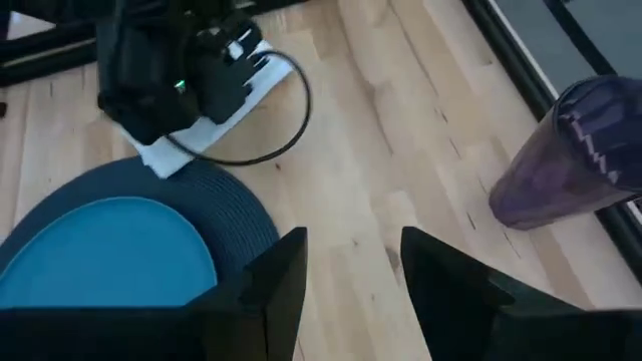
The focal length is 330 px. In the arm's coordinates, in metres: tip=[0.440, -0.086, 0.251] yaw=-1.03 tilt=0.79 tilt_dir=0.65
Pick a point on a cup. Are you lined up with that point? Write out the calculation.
Cup: pixel (562, 161)
Where the gripper would land, going straight down: (360, 300)
Error right in the image ≈ 0.149 m
Error up in the image ≈ 0.081 m
Image right, in the arm's axes = (cos(yaw), sin(yaw)) = (cos(-1.03), sin(-1.03)) = (0.515, -0.857)
Image up, in the arm's axes = (-sin(yaw), cos(yaw)) = (0.857, 0.515)
Move = error right × image right + error up × image up = 0.149 × (0.515, -0.857) + 0.081 × (0.857, 0.515) = (0.146, -0.086) m
Target = tip + move = (0.440, -0.086) + (0.146, -0.086) = (0.586, -0.172) m
Distance to move = √(0.146² + (-0.086)²) = 0.169 m
Lined up (within 0.02 m)? 0.169 ≥ 0.02, so no
